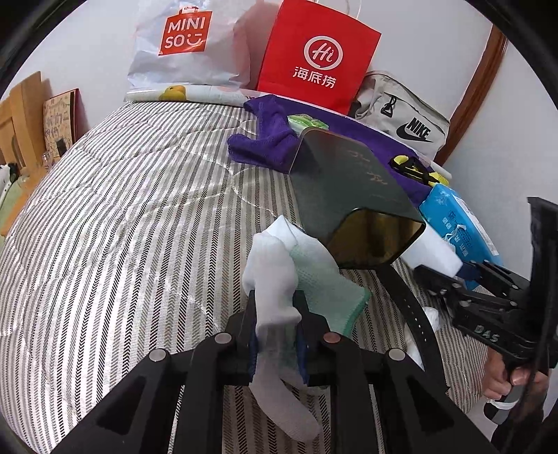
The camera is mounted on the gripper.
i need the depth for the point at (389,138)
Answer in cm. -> About 40 centimetres from the camera.
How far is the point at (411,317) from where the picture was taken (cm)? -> Roughly 13 centimetres.
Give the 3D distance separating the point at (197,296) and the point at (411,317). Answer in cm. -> That's roughly 15 centimetres.
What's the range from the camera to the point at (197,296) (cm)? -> The point at (197,296) sits about 12 centimetres away.
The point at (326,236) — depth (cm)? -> About 14 centimetres from the camera.
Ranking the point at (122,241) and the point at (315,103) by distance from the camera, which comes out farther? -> Probably the point at (315,103).
